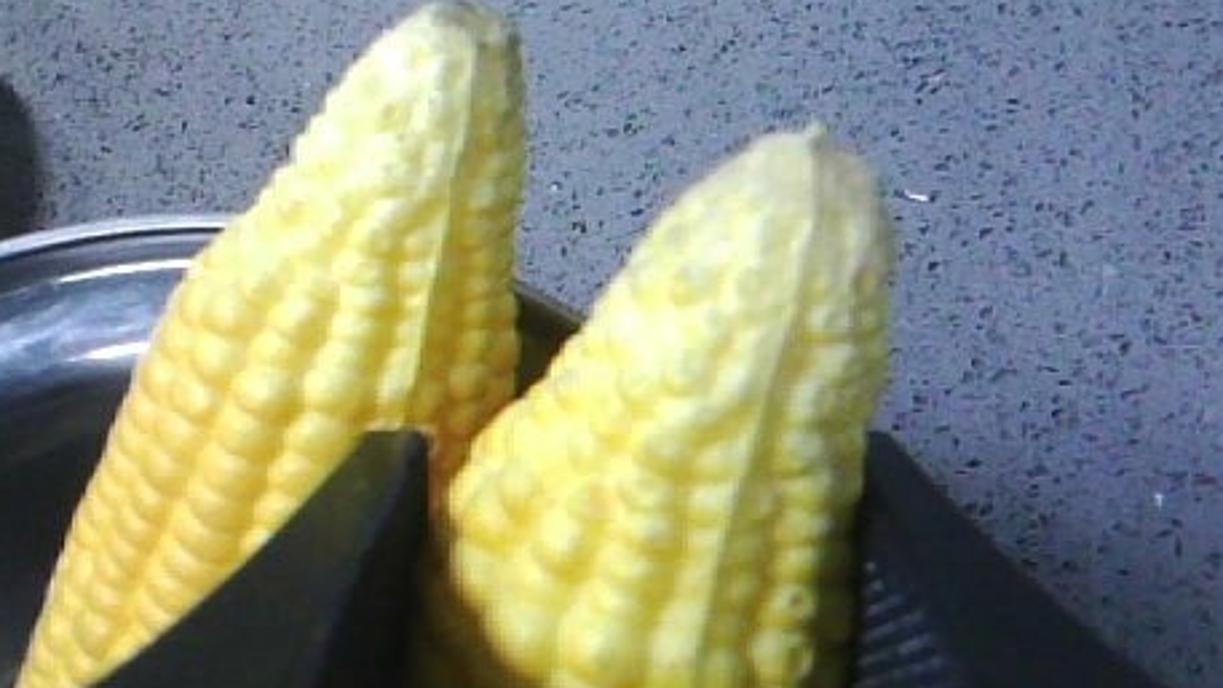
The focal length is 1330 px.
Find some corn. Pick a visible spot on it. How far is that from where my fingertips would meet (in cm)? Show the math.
Where the fingertips would meet: pixel (634, 530), depth ≈ 12.0 cm
Corn: pixel (627, 649), depth ≈ 9.7 cm
Forward = object depth - fingertip depth = 9.7 - 12.0 = -2.3 cm
Right of the fingertips ≈ -0.1 cm
Down from the fingertips ≈ 0.3 cm
Total distance = sqrt(forward^2 + right^2 + down^2) = sqrt((-2.3)^2 + (-0.1)^2 + 0.3^2) = 2.3 cm
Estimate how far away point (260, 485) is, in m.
0.137
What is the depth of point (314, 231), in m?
0.136
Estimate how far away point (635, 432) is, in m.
0.099
